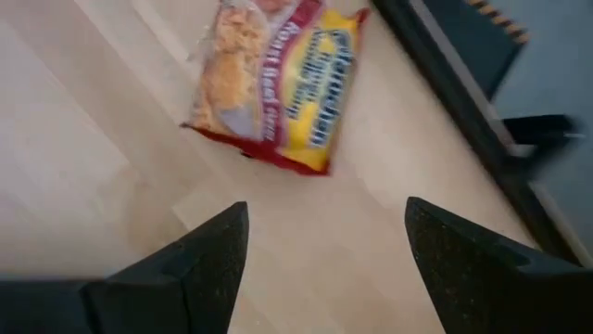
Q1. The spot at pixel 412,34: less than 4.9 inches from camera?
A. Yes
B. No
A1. B

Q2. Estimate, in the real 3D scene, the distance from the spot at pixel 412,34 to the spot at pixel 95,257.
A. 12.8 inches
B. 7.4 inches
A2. A

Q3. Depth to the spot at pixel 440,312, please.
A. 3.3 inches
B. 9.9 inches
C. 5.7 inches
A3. A

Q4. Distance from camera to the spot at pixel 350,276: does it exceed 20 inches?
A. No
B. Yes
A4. A

